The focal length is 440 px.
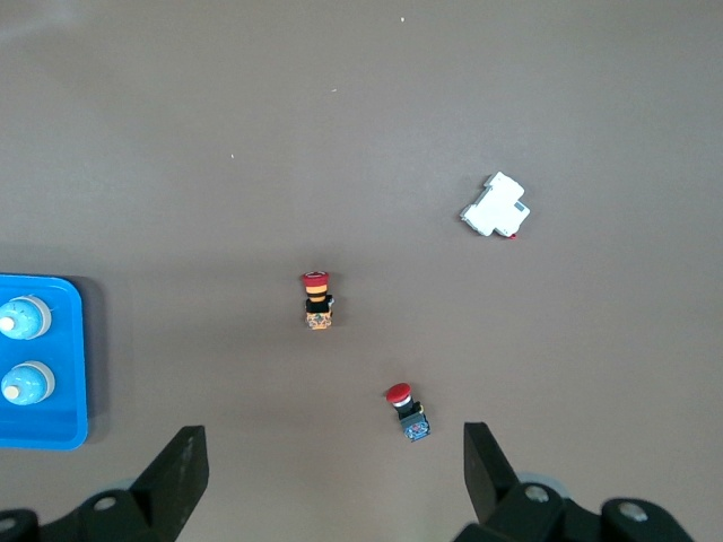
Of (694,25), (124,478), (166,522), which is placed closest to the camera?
(166,522)

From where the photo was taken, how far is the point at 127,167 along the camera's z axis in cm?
61.5

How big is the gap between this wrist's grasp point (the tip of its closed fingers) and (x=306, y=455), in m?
0.560

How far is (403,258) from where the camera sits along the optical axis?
24.50 inches

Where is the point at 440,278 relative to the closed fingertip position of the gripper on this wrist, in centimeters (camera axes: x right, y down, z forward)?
(11.9, -5.2, 46.1)

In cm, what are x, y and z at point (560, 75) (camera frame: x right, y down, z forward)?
(26.3, -26.5, 57.9)

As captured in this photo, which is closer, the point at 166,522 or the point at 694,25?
the point at 166,522

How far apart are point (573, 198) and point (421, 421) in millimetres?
380

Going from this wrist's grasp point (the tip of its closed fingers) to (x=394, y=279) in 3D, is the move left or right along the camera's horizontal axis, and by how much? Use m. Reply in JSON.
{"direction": "right", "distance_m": 0.055}

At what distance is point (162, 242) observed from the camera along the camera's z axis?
2.063 feet

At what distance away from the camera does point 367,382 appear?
65.1 centimetres

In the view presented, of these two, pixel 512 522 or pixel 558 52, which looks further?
pixel 558 52

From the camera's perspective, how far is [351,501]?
681mm

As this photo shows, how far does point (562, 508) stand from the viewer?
0.099 metres

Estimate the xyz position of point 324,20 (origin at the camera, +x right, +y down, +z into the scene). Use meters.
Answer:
(-0.052, -0.336, 0.578)

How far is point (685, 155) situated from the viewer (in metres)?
0.589

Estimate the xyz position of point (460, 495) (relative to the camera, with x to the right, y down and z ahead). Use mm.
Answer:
(149, 345, 674)

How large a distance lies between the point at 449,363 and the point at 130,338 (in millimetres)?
477

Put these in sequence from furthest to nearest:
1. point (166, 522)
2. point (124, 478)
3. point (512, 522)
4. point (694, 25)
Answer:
point (124, 478), point (694, 25), point (166, 522), point (512, 522)

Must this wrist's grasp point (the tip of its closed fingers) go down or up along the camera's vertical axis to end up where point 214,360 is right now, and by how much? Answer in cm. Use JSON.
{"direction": "down", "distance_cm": 7.2}

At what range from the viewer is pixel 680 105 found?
58.0cm

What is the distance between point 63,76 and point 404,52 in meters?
0.471

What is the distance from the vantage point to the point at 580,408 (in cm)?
64.7

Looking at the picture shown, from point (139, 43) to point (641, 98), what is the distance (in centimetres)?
68.2

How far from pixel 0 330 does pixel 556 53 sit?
2.797 feet

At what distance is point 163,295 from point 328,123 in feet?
1.132
